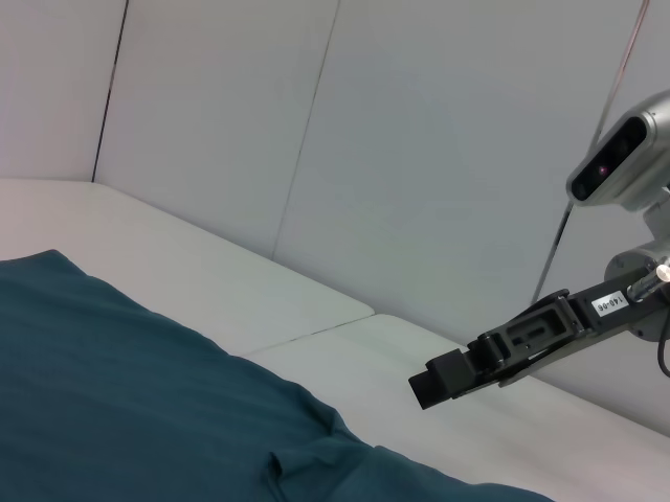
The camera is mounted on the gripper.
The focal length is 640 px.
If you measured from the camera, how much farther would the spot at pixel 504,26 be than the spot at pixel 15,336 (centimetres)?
27.6
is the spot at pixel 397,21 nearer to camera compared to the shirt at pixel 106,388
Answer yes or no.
no
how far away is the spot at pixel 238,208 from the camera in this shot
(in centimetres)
101.2
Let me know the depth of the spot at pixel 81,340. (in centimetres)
54.1
